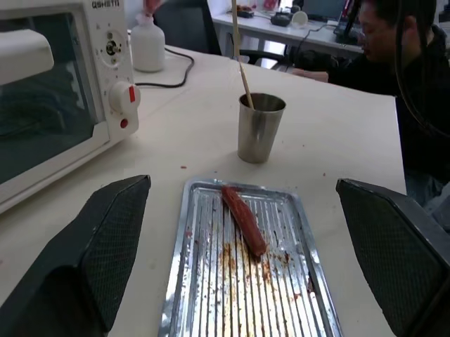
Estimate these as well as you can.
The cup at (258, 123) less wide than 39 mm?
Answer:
Nope
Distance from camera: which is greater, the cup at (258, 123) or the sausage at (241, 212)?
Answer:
The cup
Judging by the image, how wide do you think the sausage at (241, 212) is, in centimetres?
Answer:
1.8 cm
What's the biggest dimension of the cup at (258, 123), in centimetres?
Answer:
9.7 cm
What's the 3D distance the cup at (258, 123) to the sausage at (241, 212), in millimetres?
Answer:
120 mm
